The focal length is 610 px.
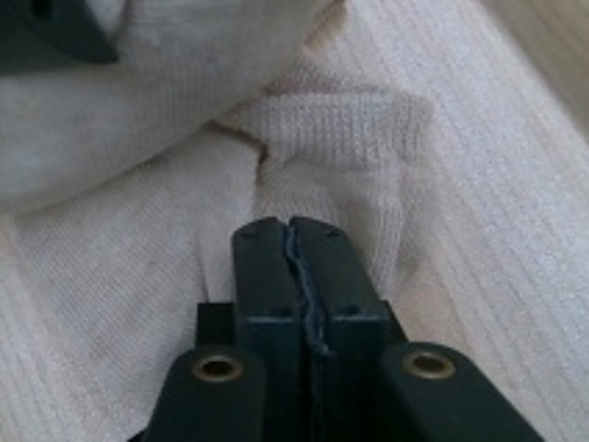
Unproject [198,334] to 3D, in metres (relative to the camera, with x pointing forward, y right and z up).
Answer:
(0.073, -0.012, -0.014)

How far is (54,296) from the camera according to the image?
0.115 metres

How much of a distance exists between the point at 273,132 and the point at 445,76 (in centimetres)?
4.6

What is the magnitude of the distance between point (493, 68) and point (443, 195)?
3.0cm

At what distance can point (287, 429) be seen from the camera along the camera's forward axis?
6.5cm

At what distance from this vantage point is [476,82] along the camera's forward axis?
0.128 meters

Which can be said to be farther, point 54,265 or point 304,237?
point 54,265

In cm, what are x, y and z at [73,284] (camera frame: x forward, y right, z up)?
(11.0, -4.2, -1.2)

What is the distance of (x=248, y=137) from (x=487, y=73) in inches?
2.18

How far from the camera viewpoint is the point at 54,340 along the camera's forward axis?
114 mm

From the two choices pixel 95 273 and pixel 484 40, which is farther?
pixel 484 40

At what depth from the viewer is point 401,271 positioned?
4.40 inches

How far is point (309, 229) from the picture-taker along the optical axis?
0.287ft

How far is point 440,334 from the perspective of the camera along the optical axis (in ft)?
0.377

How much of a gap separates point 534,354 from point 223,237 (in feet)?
0.198

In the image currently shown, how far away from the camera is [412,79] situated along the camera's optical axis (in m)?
0.128

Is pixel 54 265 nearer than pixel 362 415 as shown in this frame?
No

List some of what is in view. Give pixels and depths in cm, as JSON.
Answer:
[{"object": "sock", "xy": [201, 154], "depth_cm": 10.6}]
